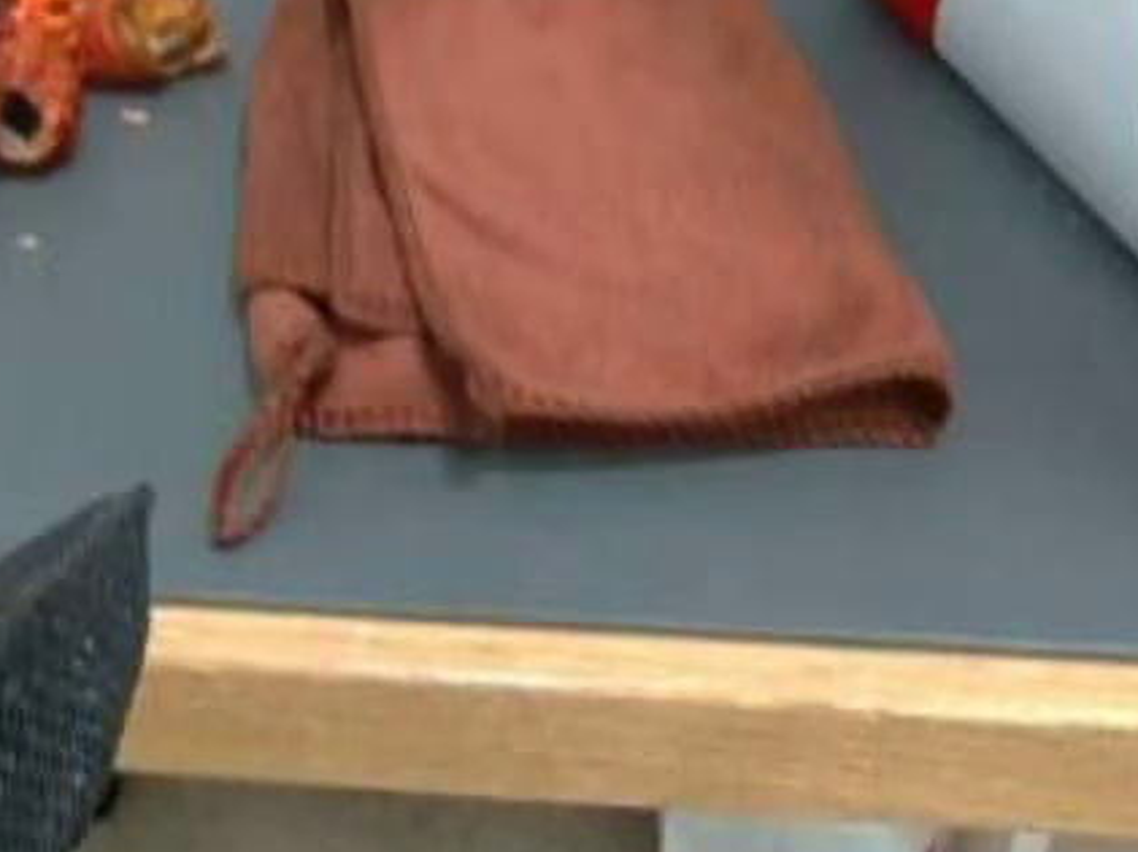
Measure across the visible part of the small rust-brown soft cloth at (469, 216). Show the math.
True size ~ 15.2 cm
Endpoints: (239, 249), (849, 163)
Size in the image = sqrt((849 - 239)**2 + (249 - 163)**2) = 616 px
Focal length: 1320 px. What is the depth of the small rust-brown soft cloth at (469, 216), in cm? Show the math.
Distance = focal length * true size / size in the image = 1320 * 15.2 / 616 = 32.6 cm
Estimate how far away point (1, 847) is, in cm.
9.2
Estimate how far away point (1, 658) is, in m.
0.09
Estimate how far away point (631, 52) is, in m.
0.38
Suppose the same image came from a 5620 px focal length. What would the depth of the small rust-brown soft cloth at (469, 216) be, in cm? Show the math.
Distance = focal length * true size / size in the image = 5620 * 15.2 / 616 = 138.7 cm
